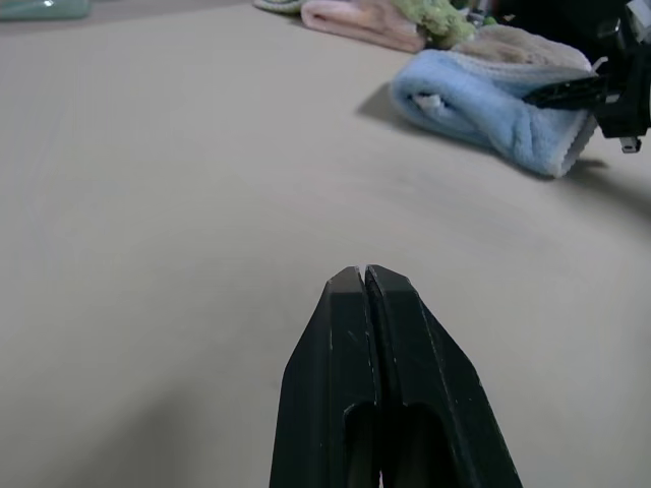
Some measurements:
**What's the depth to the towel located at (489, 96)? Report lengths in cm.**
32.6 centimetres

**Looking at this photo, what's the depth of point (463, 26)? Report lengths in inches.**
20.3 inches

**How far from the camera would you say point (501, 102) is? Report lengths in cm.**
32.3 centimetres

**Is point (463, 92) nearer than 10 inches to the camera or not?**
Nope

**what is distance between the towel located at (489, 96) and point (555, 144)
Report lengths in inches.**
2.6 inches

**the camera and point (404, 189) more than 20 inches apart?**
Nope

